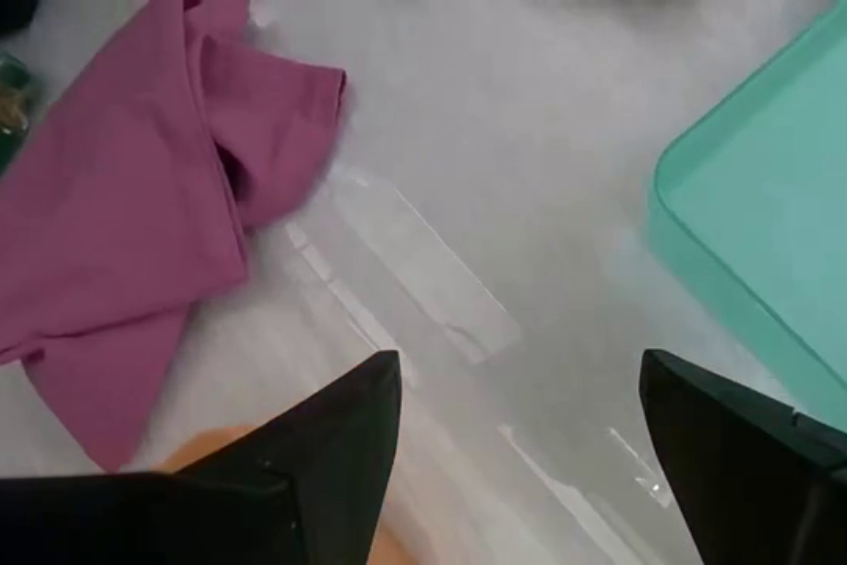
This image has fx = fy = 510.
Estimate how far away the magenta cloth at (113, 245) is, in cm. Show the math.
Physical size ≈ 20.0 cm
Edge pixels: (28, 375), (248, 44)
Apparent size = √((248 − 28)² + (375 − 44)²) = 397 px
Depth = focal length × physical size / apparent size = 510 × 20.0 / 397 = 25.7 cm
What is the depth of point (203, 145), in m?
0.252
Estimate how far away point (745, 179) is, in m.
0.247
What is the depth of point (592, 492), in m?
0.237
